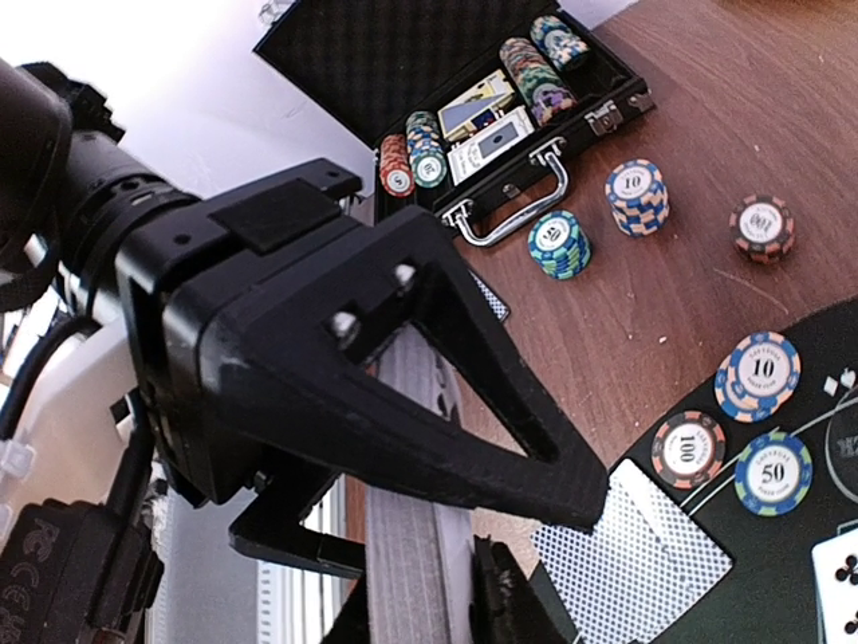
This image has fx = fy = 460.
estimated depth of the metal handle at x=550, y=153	13.4 inches
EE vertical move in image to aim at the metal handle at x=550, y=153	up
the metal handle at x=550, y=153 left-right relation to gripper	right
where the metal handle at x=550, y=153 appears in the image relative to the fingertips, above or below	above
